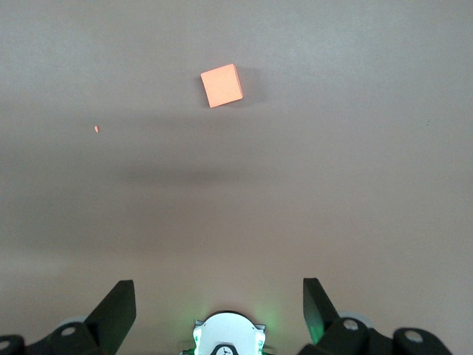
The real width of the orange block is roughly 6.1 centimetres.
As far as I can tell, the orange block is 50.2 centimetres from the camera.
